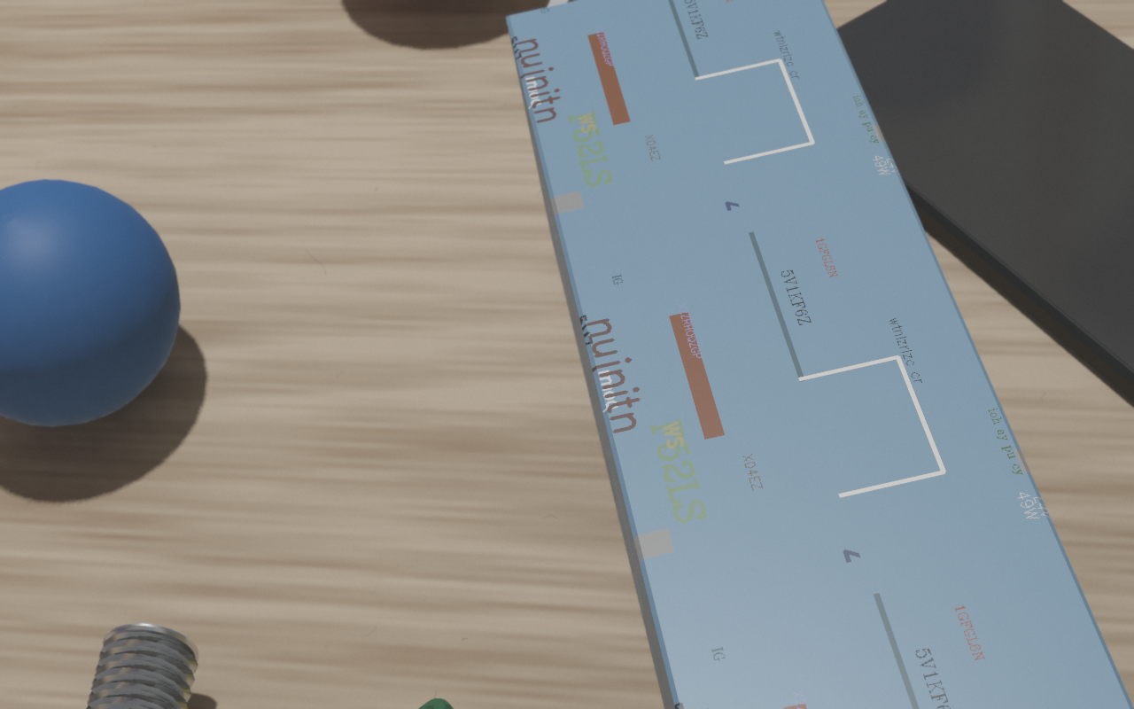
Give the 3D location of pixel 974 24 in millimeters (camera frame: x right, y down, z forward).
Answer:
(105, -85, 458)

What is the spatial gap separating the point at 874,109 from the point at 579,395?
4.25 inches

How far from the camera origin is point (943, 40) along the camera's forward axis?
1.494 ft

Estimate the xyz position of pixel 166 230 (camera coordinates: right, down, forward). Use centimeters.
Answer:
(-10.4, -3.2, 46.1)

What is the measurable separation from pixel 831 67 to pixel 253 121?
0.19 m

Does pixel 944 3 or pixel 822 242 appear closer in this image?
pixel 822 242

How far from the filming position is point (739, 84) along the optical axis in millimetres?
359

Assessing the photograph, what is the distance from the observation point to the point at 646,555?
29.0 centimetres

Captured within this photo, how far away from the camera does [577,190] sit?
13.62 inches

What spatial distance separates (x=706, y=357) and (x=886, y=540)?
49 mm

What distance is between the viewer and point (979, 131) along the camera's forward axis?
1.419 ft

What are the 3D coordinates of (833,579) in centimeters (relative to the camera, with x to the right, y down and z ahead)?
(4.2, 3.6, 28.2)

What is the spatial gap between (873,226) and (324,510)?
0.14m

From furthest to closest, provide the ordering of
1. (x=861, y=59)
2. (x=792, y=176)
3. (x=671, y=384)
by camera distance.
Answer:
(x=861, y=59)
(x=792, y=176)
(x=671, y=384)

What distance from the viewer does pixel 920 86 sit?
1.462 feet

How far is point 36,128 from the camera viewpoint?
0.49m

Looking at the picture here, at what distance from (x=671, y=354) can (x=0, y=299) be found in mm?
155

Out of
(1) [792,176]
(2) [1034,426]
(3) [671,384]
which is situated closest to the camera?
(3) [671,384]

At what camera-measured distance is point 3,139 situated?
1.621ft

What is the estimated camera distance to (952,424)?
298mm

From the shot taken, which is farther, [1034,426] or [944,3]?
[944,3]

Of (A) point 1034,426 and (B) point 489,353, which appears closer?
(A) point 1034,426

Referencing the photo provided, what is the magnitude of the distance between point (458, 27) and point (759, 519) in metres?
0.25
